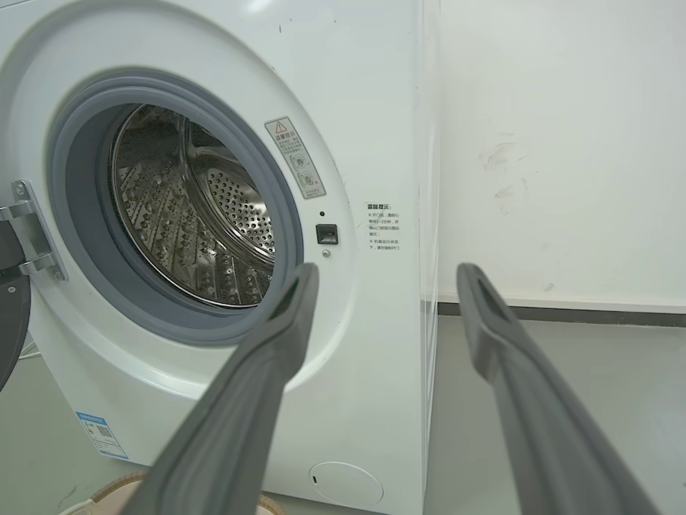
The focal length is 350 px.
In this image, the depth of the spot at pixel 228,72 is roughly 33.5 centimeters.
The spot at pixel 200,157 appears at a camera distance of 82.3 centimeters.
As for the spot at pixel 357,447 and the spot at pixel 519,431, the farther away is the spot at pixel 357,447.
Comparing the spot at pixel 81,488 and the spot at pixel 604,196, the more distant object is the spot at pixel 604,196.
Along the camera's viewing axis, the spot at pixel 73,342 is 55.7 centimeters out.
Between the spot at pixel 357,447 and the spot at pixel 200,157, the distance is 68.2 centimeters.
